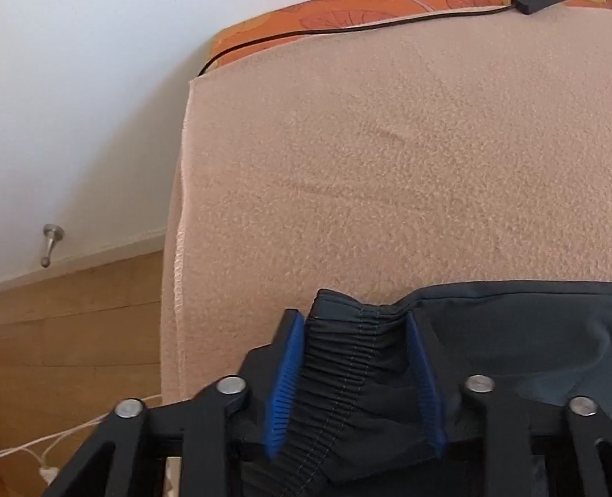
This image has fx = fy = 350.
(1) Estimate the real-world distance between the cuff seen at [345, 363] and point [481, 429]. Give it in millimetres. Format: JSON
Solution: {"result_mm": 50}
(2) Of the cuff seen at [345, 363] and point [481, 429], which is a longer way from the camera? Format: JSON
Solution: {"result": "cuff seen at [345, 363]"}
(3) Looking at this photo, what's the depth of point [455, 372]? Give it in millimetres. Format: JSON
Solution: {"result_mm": 77}
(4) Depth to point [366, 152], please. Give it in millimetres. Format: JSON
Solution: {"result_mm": 152}
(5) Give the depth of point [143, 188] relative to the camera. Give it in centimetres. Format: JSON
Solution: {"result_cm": 49.9}
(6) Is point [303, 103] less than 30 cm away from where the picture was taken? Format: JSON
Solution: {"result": true}
